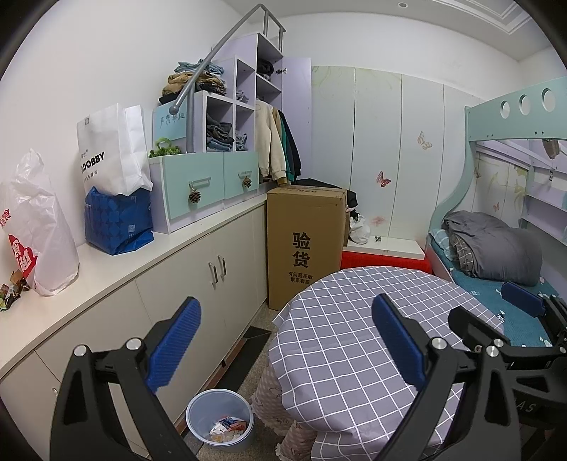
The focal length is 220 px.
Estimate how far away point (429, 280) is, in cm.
56.0
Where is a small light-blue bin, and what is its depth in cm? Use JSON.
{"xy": [211, 405], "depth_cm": 63.5}
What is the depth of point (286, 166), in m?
1.366
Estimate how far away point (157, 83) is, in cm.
79.2
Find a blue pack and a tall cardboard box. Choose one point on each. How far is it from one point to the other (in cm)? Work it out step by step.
Blue pack: pixel (119, 226), depth ≈ 55.4 cm
Tall cardboard box: pixel (306, 218), depth ≈ 119.9 cm
Offset in the image plane ≈ 65.3 cm
Depth offset = 119.9 - 55.4 = 64.5 cm
Distance = sqrt(offset in the image plane^2 + depth offset^2) = sqrt(65.3^2 + 64.5^2) = 91.8 cm
